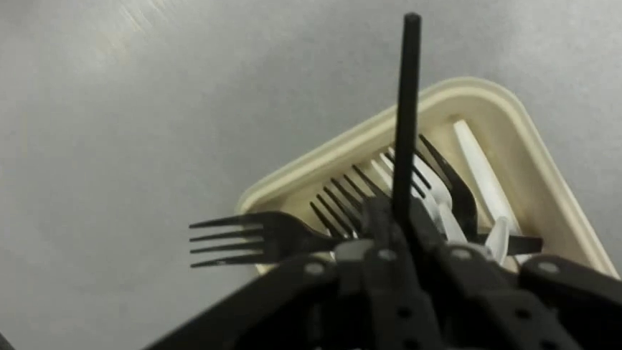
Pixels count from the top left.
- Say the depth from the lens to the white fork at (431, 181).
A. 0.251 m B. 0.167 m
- A.
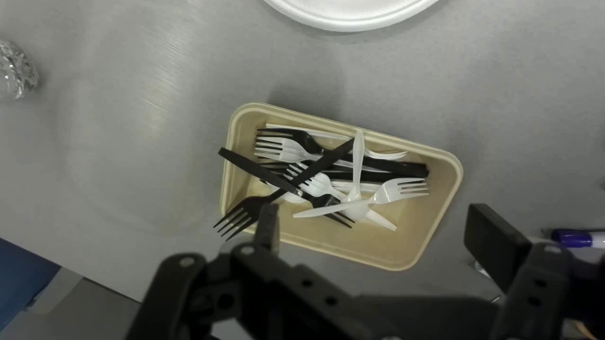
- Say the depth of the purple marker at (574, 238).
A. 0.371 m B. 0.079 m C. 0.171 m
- A.
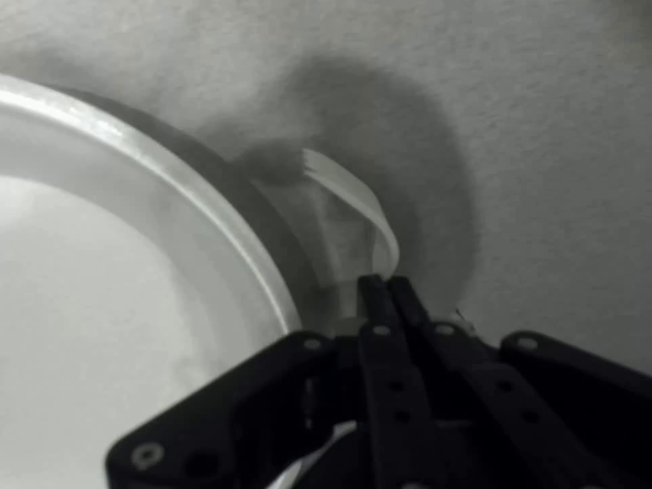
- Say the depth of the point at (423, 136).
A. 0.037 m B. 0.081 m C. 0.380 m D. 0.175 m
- D.
